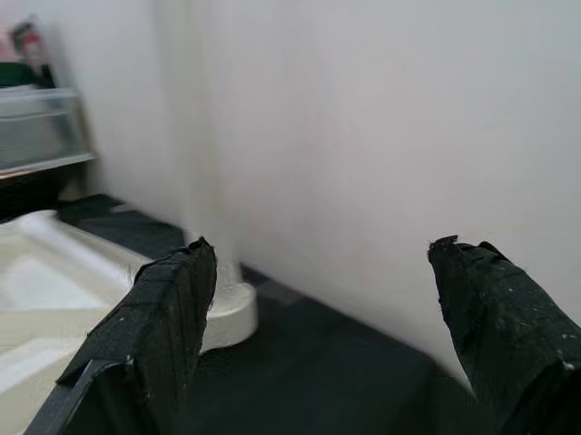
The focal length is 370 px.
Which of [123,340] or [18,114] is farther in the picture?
[18,114]

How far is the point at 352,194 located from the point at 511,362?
11.03 inches

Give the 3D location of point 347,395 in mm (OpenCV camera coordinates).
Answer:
(41, 135, 274)

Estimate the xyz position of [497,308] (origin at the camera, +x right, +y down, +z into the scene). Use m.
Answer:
(0.040, 0.018, 0.071)

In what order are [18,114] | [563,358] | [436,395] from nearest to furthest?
[563,358]
[436,395]
[18,114]

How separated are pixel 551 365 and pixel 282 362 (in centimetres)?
27.5

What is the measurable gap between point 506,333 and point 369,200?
26.9cm

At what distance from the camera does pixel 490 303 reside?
73 millimetres

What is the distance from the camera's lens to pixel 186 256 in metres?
0.09

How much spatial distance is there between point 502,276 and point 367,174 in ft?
0.84

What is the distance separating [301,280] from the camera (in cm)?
41.7

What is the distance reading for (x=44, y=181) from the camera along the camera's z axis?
0.81m

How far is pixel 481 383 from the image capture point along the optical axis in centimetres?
7.6

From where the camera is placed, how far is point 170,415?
0.07 m

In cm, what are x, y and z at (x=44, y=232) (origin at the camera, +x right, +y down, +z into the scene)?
(-36.2, 2.8, 53.9)

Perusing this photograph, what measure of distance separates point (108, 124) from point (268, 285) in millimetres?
548

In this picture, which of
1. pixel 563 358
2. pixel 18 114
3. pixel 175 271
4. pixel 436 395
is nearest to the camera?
pixel 563 358

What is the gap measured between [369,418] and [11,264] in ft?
1.48

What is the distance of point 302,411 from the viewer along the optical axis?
0.863 feet

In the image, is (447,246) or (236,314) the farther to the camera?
(236,314)

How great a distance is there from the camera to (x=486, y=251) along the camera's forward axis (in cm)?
9.0

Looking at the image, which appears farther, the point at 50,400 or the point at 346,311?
the point at 346,311

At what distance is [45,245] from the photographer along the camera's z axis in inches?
19.50
